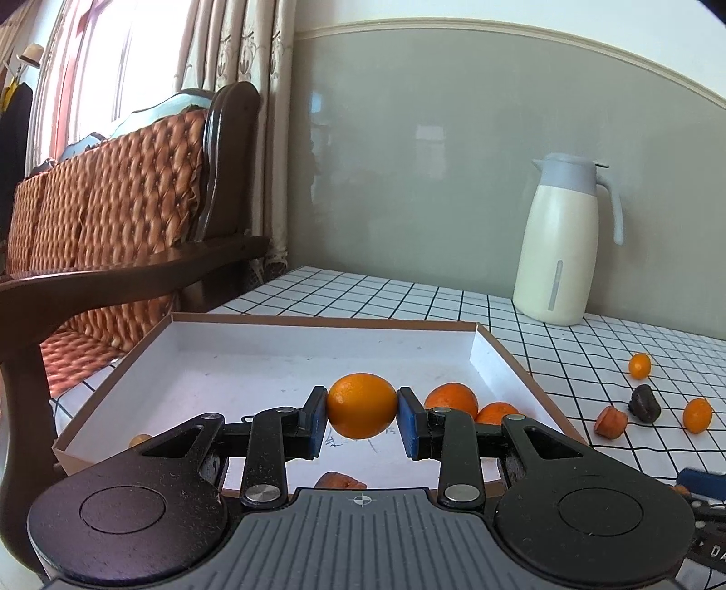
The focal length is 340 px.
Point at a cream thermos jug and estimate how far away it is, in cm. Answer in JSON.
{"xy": [558, 254], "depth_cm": 45.2}
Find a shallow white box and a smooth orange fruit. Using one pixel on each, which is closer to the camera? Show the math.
Shallow white box: at (235, 367), depth ≈ 31.7 cm
Smooth orange fruit: at (361, 404), depth ≈ 13.3 cm
Comparison: 13.3 < 31.7
Answer: smooth orange fruit
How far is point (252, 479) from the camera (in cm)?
6.4
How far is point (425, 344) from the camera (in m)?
0.353
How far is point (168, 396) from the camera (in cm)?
26.1
